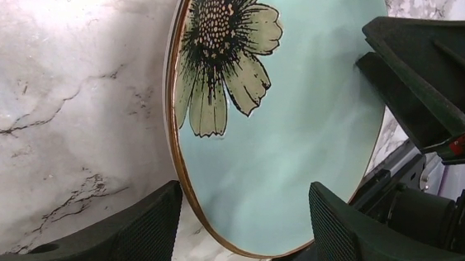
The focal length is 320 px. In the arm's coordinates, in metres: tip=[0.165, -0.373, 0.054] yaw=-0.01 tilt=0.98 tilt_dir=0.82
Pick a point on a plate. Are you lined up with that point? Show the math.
Plate: at (273, 112)
Going straight down, the gripper lands at: (213, 177)
Error right in the image ≈ 0.055 m
Error up in the image ≈ 0.028 m
Image right, in the arm's axes = (cos(yaw), sin(yaw)) = (cos(-0.01), sin(-0.01)) = (1.000, -0.010)
Image up, in the arm's axes = (-sin(yaw), cos(yaw)) = (0.010, 1.000)
Move = error right × image right + error up × image up = 0.055 × (1.000, -0.010) + 0.028 × (0.010, 1.000) = (0.055, 0.027) m
Target = tip + move = (0.165, -0.373) + (0.055, 0.027) = (0.220, -0.346) m
Distance to move = √(0.055² + 0.027²) = 0.061 m
Lined up (within 0.02 m)? 0.061 ≥ 0.02, so no
